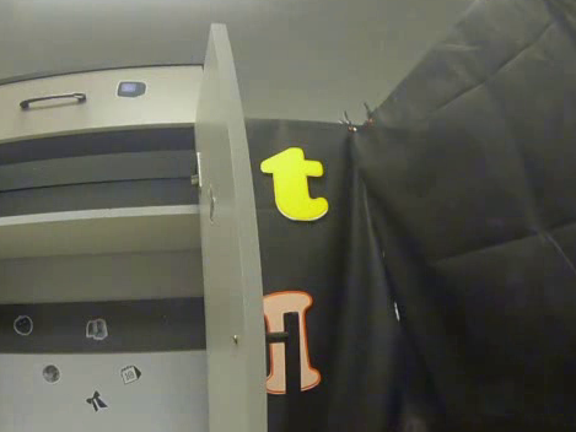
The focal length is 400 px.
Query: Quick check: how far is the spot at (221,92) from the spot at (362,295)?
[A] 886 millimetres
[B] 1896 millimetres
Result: [A]
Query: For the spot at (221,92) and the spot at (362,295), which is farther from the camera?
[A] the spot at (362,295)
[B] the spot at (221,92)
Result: [A]
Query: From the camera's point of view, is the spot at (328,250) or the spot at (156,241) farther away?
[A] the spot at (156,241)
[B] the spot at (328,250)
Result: [B]
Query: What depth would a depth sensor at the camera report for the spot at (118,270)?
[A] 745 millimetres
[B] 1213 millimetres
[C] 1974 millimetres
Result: [A]
